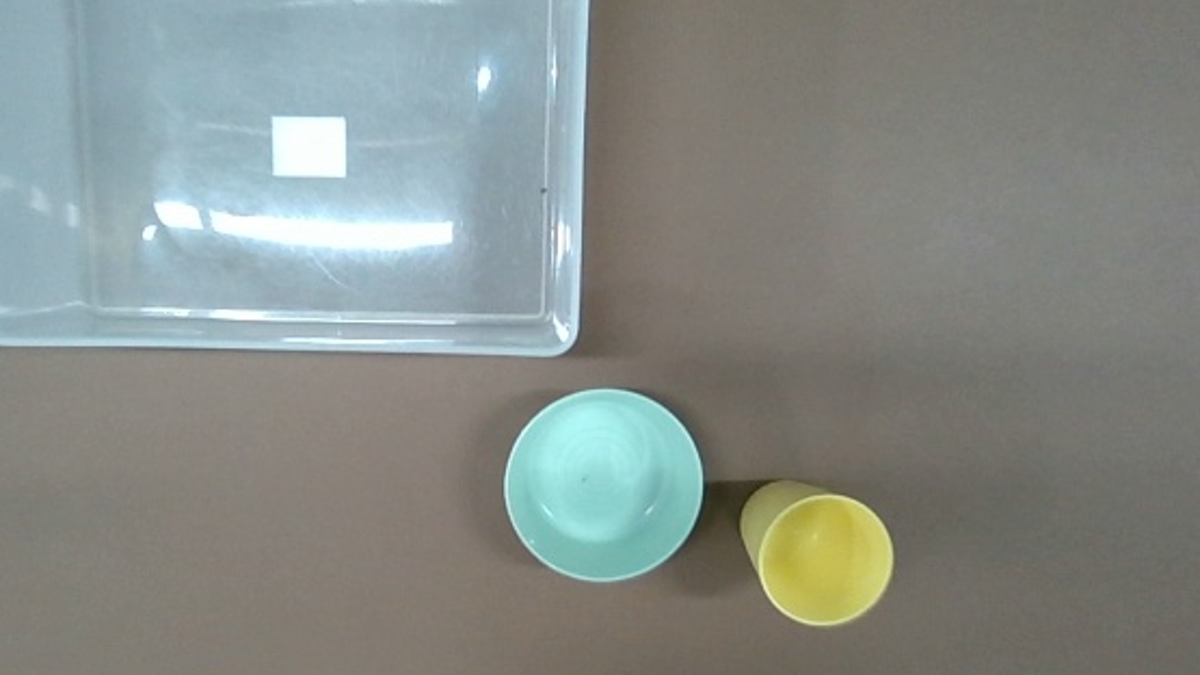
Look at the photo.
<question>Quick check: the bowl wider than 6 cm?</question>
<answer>Yes</answer>
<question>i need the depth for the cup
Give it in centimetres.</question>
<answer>52</answer>
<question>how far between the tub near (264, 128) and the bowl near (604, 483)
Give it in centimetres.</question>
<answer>31</answer>
